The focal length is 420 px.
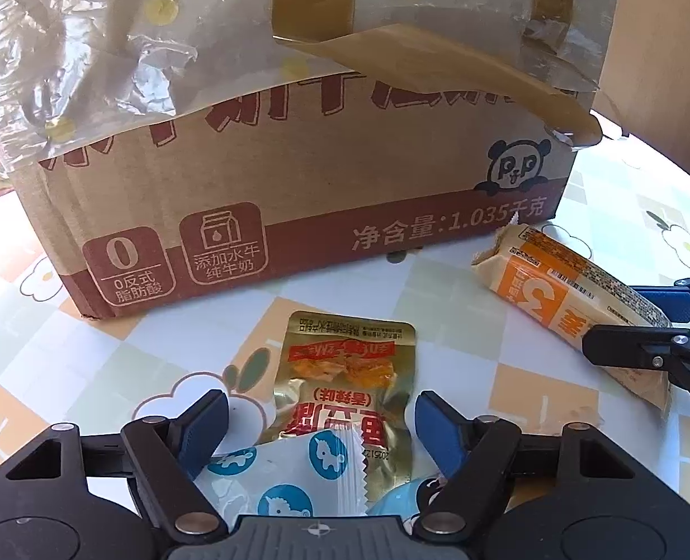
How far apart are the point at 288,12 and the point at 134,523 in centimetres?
14.1

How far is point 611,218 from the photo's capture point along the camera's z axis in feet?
0.892

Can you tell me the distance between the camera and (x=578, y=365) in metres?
0.180

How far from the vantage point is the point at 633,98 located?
18.56 inches

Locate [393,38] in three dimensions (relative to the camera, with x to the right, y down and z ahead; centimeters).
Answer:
(1.5, -7.1, 10.9)

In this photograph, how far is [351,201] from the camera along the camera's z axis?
7.35 inches

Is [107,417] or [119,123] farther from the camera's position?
[107,417]

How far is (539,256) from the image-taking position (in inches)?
7.34

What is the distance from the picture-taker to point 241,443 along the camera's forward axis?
14.9 cm

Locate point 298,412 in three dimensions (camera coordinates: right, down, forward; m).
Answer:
(-0.018, 0.052, 0.160)

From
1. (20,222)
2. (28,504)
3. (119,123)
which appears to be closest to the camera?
(28,504)

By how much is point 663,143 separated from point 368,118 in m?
0.591

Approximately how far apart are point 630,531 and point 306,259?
175 mm

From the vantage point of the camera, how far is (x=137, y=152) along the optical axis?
0.132 meters

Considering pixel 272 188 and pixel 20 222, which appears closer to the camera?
pixel 272 188

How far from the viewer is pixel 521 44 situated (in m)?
0.152

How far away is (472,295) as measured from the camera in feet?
0.685

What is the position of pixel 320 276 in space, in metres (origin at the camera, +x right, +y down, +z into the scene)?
(-0.013, -0.002, 0.212)

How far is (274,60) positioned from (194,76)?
0.027 meters

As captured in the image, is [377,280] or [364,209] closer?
[364,209]

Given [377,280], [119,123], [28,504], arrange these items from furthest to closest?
1. [377,280]
2. [119,123]
3. [28,504]

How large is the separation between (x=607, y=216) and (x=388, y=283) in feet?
0.644

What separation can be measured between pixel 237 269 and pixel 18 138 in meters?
0.114
